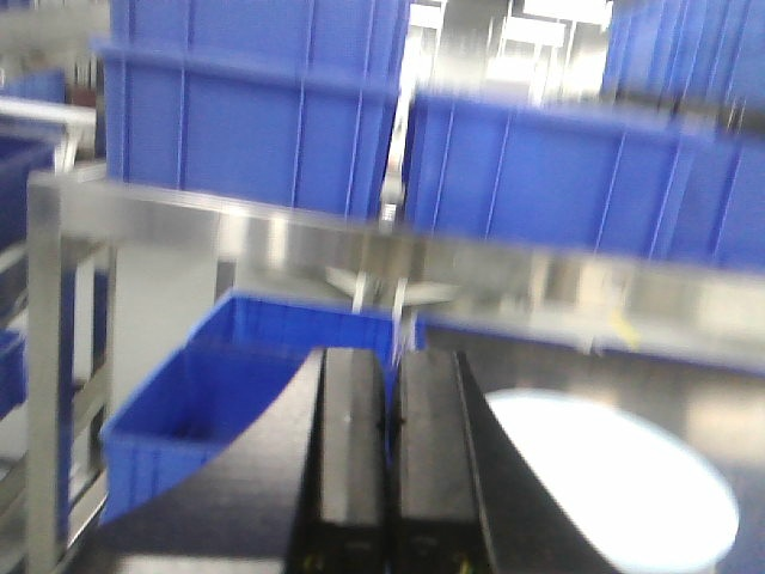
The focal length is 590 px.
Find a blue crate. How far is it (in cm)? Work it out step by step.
Position in the image: (230, 128)
Opposite edges: (106, 107), (386, 153)
Size in the image = √((386 − 106)² + (153 − 107)²) = 284 px
Real size ≈ 30.9 cm
Depth = focal length × real size ÷ size in the image = 590 × 30.9 ÷ 284 = 64.2 cm
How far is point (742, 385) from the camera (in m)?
0.734
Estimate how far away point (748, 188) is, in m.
0.745
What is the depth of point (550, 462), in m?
0.450
